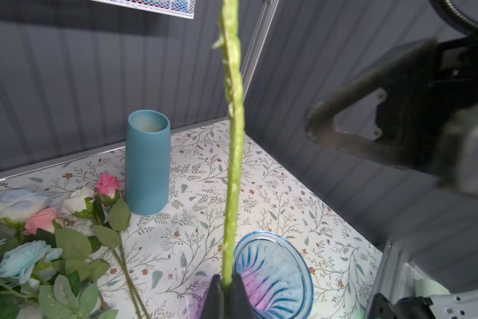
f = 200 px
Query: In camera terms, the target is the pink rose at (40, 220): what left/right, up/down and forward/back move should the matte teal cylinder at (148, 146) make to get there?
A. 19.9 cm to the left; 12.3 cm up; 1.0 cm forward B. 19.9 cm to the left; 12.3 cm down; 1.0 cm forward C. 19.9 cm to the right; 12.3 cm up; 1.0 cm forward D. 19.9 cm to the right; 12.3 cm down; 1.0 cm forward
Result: B
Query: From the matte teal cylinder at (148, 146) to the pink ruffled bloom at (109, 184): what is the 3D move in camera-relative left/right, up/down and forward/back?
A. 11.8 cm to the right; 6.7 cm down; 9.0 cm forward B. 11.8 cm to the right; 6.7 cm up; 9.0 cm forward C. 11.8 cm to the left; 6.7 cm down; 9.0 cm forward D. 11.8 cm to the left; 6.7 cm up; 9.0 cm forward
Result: C
